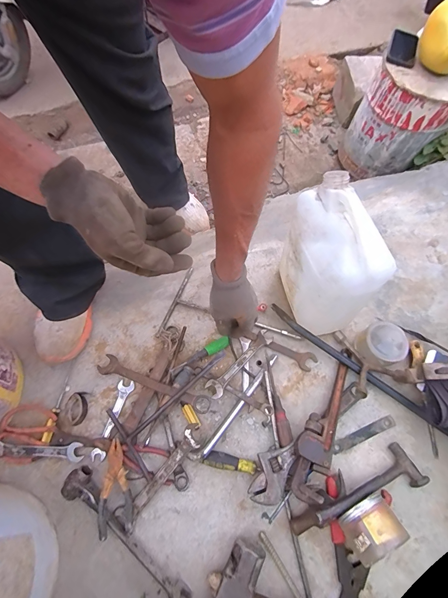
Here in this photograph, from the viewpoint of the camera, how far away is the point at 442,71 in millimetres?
831

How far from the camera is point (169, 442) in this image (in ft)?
1.86

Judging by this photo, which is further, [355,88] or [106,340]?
[355,88]

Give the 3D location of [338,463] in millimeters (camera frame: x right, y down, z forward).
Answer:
(206, 296, 556)

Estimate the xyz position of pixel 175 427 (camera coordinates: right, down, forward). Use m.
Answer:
(-0.093, 0.246, 0.592)

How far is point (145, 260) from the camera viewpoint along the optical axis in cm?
33.7

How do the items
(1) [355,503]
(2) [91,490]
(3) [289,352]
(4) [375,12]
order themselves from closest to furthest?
(1) [355,503] < (2) [91,490] < (3) [289,352] < (4) [375,12]

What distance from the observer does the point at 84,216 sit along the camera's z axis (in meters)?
0.31

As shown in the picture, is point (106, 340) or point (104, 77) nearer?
point (104, 77)

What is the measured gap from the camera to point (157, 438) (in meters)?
0.59

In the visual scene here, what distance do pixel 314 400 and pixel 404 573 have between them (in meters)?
0.28

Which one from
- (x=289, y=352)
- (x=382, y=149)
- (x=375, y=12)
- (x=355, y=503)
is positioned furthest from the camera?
(x=375, y=12)

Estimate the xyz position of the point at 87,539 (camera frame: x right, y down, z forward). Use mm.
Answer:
(-230, 405, 521)

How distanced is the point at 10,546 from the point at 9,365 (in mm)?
307

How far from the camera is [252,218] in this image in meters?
0.42

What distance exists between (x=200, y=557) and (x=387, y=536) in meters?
0.29

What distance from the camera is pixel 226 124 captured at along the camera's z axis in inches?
12.92

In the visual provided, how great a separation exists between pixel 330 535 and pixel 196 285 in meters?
0.54

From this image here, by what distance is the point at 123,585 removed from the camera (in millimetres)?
494

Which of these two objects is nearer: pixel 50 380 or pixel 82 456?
pixel 82 456

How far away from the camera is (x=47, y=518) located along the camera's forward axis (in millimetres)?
527

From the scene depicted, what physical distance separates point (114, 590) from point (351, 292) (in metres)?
0.60

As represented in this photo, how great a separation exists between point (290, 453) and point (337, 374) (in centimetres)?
17.9
